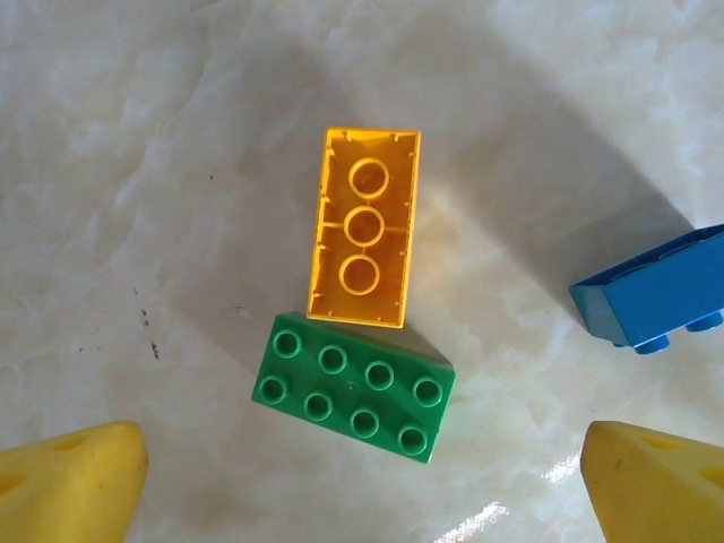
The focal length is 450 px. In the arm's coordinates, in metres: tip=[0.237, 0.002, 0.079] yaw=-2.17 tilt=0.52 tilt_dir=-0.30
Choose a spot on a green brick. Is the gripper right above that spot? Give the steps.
Green brick: at (353, 388)
Going straight down, the gripper lands at: (390, 392)
Error right in the image: about -0.012 m
Error up in the image: about 0.002 m
Image right, in the arm's axes = (cos(yaw), sin(yaw)) = (cos(-2.17), sin(-2.17)) = (-0.564, -0.826)
Image up, in the arm's axes = (-sin(yaw), cos(yaw)) = (0.826, -0.564)
Move = error right * image right + error up * image up = -0.012 * (-0.564, -0.826) + 0.002 * (0.826, -0.564) = (0.008, 0.009) m
Target = tip + move = (0.237, 0.002) + (0.008, 0.009) = (0.245, 0.011) m
Length of the move = sqrt(0.008^2 + 0.009^2) = 0.012 m
Lined up (within 0.02 m)? 0.012 < 0.02, so yes
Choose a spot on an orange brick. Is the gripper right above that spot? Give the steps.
Orange brick: at (364, 226)
Going straight down, the gripper lands at: (390, 392)
Error right in the image: about -0.008 m
Error up in the image: about 0.055 m
Image right, in the arm's axes = (cos(yaw), sin(yaw)) = (cos(-2.17), sin(-2.17)) = (-0.564, -0.826)
Image up, in the arm's axes = (-sin(yaw), cos(yaw)) = (0.826, -0.564)
Move = error right * image right + error up * image up = -0.008 * (-0.564, -0.826) + 0.055 * (0.826, -0.564) = (0.050, -0.024) m
Target = tip + move = (0.237, 0.002) + (0.050, -0.024) = (0.287, -0.022) m
Length of the move = sqrt(0.050^2 + (-0.024)^2) = 0.055 m
Lined up (within 0.02 m)? 0.055 >= 0.02, so no
